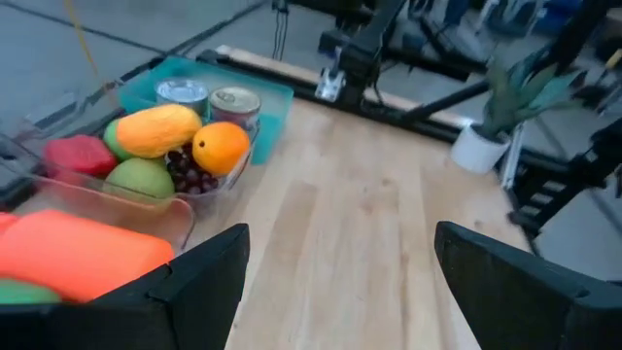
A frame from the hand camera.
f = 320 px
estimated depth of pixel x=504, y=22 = 140 inches
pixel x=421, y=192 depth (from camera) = 23 inches
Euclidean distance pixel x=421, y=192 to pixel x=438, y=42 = 27 inches
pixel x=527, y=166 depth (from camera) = 29 inches
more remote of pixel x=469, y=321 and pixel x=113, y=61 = pixel x=113, y=61
